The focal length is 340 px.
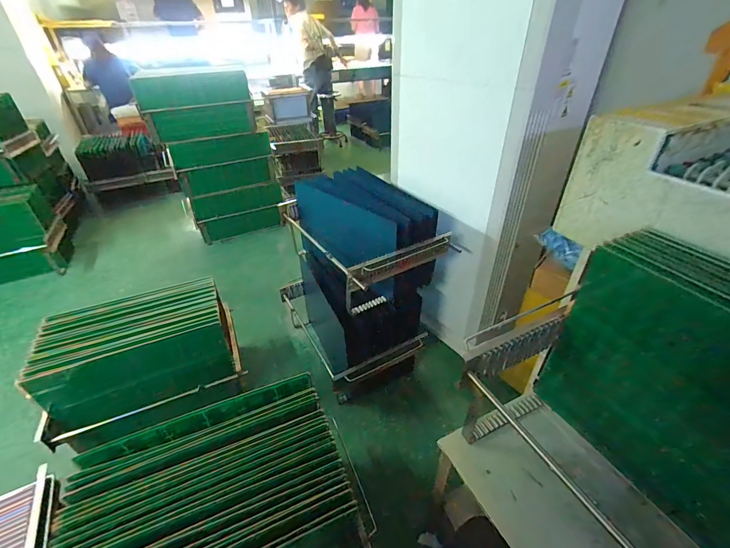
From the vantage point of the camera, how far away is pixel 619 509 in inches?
26.05

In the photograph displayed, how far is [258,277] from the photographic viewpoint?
91.97 inches

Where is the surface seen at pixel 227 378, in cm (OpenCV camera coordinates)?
(-51.4, 39.2, 127.5)

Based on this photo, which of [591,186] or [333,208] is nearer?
[591,186]

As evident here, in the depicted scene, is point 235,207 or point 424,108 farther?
point 235,207

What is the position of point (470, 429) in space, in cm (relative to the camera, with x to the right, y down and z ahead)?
(22.8, 33.8, 73.9)

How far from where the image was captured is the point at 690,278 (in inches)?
19.90

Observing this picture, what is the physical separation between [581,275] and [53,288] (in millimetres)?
2814

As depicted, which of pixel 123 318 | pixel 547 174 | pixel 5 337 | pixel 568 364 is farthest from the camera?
pixel 5 337

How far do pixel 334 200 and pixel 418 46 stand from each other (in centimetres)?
63.5

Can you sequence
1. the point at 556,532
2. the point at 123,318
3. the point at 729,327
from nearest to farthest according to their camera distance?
the point at 729,327 < the point at 556,532 < the point at 123,318

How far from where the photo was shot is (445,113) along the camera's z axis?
130.0 centimetres

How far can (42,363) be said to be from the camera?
1.09m

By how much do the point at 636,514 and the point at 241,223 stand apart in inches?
101.16

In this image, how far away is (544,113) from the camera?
1099 millimetres

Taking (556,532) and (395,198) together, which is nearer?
(556,532)

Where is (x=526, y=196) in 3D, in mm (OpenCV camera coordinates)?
(586, -280, 1240)

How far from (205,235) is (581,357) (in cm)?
252.2

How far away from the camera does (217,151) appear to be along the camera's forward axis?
7.711 ft

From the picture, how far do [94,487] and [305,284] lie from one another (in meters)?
1.17

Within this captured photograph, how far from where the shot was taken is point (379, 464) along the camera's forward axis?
1.32 meters

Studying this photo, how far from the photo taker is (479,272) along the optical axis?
1.45m

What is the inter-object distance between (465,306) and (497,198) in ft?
1.79
